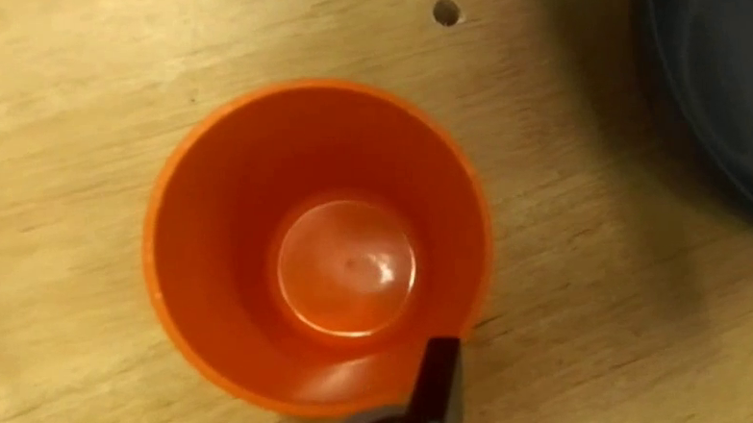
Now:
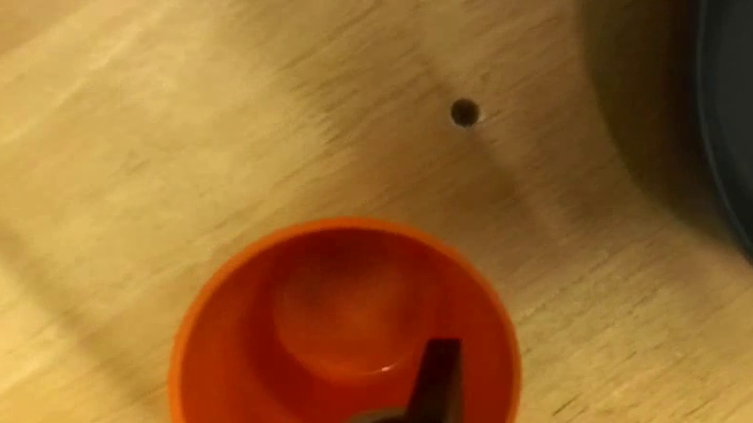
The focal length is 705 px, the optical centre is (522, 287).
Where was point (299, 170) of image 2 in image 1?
[282, 23]
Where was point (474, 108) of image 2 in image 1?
[456, 10]
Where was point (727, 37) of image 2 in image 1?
[699, 5]
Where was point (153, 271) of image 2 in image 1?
[118, 77]
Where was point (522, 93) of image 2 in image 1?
[502, 8]
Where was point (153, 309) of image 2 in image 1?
[106, 112]
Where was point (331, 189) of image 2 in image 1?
[306, 47]
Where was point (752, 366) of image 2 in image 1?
[690, 332]
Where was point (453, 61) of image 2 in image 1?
out of view
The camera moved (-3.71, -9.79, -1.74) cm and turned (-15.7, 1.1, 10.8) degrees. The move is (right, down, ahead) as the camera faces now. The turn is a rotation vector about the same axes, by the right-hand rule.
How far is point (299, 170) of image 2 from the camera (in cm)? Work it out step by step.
In image 1: (282, 23)
Lens distortion: small
With the camera's turn undone = (282, 23) rotated by (15.7, -1.1, -10.8) degrees = (157, -168)
Shift in y = -168 - 170 = -338 px
Pixels from centre = -168 - 287 = -455 px
Depth = (focal length × move down - pixels from centre × move ahead) / shift = (705 × (-9.79) - (-455) × (-1.74)) / (-338) = (-6901.95 - 791.7) / (-338) = -7693.65 / (-338) = 22.8 cm
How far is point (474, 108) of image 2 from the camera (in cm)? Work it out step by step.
In image 1: (456, 10)
Lens distortion: small
With the camera's turn undone = (456, 10) rotated by (15.7, -1.1, -10.8) degrees = (351, -224)
Shift in y = -224 - 108 = -332 px
Pixels from centre = -224 - 287 = -511 px
Depth = (focal length × move down - pixels from centre × move ahead) / shift = (705 × (-9.79) - (-511) × (-1.74)) / (-332) = (-6901.95 - 889.14) / (-332) = -7791.09 / (-332) = 23.5 cm
